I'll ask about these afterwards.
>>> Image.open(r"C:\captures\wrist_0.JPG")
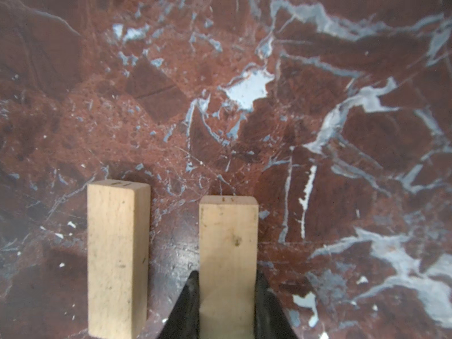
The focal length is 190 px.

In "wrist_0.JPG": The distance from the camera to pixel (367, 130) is 8.4 centimeters.
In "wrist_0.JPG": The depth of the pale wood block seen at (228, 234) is 8.0 centimeters.
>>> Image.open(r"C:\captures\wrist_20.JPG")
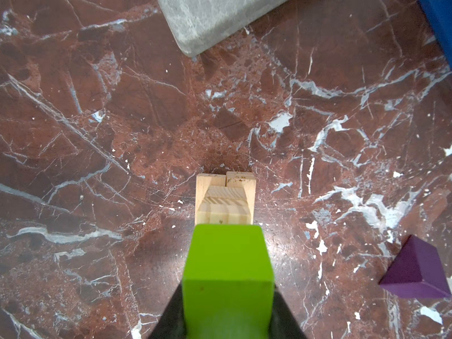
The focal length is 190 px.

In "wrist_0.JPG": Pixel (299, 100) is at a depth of 8.7 centimeters.
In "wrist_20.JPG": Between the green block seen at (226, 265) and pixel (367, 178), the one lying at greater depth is pixel (367, 178).
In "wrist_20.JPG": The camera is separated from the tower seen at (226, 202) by 11.1 centimeters.
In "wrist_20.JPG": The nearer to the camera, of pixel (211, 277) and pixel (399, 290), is pixel (211, 277).
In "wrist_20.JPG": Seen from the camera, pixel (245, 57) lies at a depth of 17.2 centimeters.
